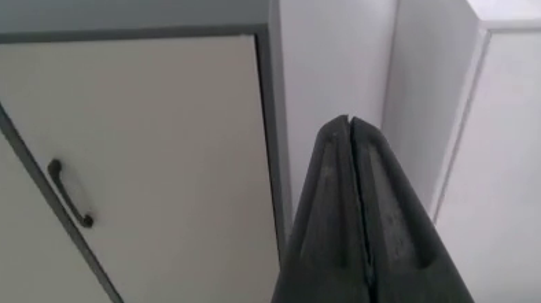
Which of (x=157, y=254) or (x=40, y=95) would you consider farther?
(x=157, y=254)

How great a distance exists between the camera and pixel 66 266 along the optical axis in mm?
561

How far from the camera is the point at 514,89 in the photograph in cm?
36.8

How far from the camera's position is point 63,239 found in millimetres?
521

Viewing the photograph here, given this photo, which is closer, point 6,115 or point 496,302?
point 6,115

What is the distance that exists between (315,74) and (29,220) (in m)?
0.413

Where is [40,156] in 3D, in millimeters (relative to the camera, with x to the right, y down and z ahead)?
(-209, 5, 433)

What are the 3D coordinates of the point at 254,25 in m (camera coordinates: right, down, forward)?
(-0.011, -0.095, 0.341)

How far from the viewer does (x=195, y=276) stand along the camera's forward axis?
0.580 m

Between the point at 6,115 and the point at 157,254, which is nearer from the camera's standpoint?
the point at 6,115

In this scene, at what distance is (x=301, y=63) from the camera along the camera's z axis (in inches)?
26.20

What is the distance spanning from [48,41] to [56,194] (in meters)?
0.178

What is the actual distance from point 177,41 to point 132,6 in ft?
0.190

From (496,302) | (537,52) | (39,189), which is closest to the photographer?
(537,52)

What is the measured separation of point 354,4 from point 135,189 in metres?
0.368

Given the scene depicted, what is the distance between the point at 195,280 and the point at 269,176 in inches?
8.45

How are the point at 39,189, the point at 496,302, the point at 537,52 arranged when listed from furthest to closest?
the point at 496,302 → the point at 39,189 → the point at 537,52

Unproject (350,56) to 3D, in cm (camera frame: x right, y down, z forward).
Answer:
(11.9, -13.9, 65.3)

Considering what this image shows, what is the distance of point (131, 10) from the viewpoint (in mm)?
368

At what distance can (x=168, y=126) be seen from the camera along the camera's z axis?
0.407 m

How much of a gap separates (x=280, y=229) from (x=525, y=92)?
29.2 centimetres

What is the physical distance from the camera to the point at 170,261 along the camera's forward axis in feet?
1.819

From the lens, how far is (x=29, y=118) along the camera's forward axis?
0.402m
